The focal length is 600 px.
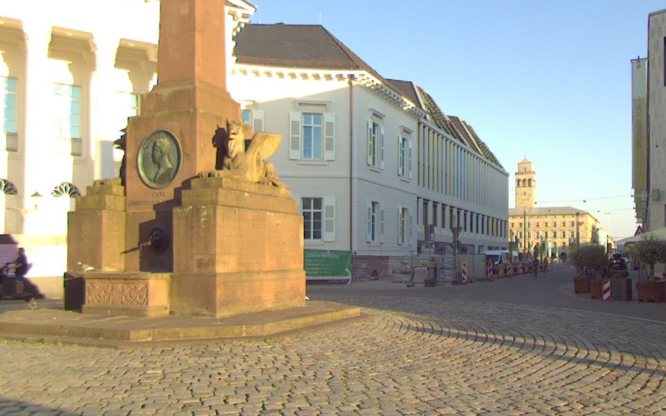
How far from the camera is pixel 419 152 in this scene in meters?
52.0

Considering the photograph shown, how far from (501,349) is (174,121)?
704cm

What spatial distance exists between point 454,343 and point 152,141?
21.9 ft

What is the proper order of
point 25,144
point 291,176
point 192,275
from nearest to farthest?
point 192,275 < point 25,144 < point 291,176

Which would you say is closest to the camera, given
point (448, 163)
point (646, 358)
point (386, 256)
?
point (646, 358)

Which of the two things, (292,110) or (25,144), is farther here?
(292,110)

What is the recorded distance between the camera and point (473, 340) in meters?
9.20

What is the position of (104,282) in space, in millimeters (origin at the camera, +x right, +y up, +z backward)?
(-3930, -1241, -10780)

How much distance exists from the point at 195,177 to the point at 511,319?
22.3ft

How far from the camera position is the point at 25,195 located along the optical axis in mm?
29830

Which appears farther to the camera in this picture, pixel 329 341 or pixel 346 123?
pixel 346 123

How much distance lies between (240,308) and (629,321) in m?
8.04

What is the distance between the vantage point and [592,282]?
80.2 ft

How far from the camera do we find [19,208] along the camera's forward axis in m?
27.1

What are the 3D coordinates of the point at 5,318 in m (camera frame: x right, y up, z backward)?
(-5.13, -1.68, -9.91)

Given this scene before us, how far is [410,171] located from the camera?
48742 millimetres

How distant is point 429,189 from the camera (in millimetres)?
54169

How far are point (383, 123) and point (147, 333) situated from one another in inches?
1430

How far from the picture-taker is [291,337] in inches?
356

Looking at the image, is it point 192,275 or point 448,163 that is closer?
point 192,275

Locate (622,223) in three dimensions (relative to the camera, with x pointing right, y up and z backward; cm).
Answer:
(1524, -75, -3066)

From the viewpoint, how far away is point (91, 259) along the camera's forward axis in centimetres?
1154

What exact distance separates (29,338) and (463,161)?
59.4 meters
